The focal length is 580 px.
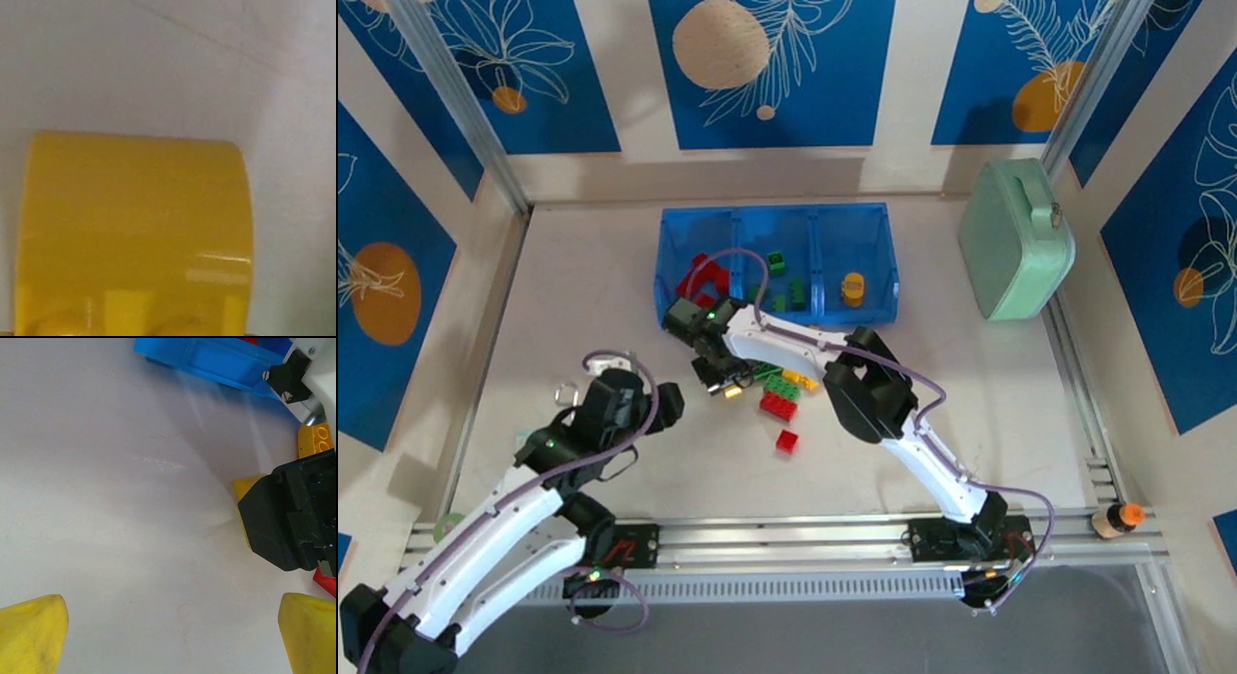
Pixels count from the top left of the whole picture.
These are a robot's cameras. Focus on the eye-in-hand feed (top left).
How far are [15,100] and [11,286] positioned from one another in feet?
0.105

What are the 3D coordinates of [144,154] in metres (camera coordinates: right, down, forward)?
(-0.004, -0.002, 0.085)

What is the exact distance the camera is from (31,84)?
8.5cm

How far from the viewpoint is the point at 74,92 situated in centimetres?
8.6

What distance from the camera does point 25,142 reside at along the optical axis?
0.087 metres

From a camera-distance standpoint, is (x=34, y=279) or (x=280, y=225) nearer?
(x=34, y=279)

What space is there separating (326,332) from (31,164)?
0.060 m

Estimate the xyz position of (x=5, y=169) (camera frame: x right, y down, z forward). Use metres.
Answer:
(-0.026, 0.000, 0.088)

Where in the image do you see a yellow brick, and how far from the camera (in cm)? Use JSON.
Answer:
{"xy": [131, 243], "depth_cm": 7.7}

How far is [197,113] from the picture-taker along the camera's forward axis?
8.9cm

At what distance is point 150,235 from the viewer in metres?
0.077

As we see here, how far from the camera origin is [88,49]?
84mm

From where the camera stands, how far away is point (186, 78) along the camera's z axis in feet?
0.285

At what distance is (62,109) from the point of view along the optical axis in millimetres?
86

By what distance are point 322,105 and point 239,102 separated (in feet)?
0.042
